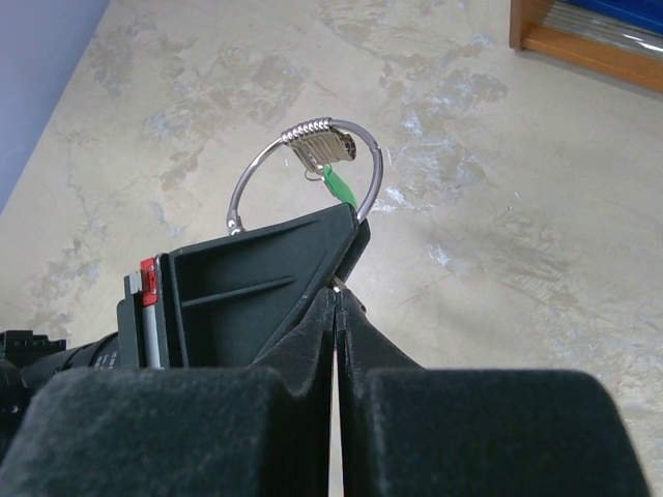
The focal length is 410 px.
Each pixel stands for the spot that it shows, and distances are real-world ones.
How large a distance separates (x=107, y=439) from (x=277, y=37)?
0.527m

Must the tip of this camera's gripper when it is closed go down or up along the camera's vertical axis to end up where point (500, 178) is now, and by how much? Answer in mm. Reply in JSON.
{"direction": "up", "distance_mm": 83}

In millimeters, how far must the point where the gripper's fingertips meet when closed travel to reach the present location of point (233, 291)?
46

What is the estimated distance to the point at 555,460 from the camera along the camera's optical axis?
0.098 ft

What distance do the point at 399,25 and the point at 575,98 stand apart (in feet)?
0.630

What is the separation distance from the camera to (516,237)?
34.6cm

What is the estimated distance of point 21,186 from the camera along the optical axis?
60.7cm

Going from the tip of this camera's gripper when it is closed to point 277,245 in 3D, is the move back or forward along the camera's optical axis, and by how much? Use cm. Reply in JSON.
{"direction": "forward", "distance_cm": 2.3}

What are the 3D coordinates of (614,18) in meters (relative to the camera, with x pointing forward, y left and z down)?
(0.341, -0.234, -0.200)

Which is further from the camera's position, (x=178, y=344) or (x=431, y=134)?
(x=431, y=134)

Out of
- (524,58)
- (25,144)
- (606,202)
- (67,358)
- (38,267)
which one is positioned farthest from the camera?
(25,144)

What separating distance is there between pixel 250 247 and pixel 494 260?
0.800 feet

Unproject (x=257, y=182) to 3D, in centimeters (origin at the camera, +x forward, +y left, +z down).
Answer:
(45.2, 9.0, -7.9)

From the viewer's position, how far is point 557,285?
1.076 feet

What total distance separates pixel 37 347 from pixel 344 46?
39.6 centimetres

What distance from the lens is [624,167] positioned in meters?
0.326

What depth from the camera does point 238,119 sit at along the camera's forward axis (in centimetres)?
47.7

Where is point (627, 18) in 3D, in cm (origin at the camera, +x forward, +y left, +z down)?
(33.2, -23.9, -19.5)

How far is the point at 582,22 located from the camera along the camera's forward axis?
351 mm

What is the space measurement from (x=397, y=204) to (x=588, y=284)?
0.174 m

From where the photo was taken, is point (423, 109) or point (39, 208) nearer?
point (423, 109)

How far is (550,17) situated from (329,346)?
0.405 metres

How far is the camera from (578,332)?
317mm

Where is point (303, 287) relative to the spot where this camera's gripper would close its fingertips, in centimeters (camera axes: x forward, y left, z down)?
(1.5, 1.3, -0.2)

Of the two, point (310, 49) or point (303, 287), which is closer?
point (303, 287)

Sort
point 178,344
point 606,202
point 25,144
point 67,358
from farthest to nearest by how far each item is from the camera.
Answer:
point 25,144 > point 606,202 > point 67,358 > point 178,344

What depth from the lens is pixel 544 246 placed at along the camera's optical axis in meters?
0.337
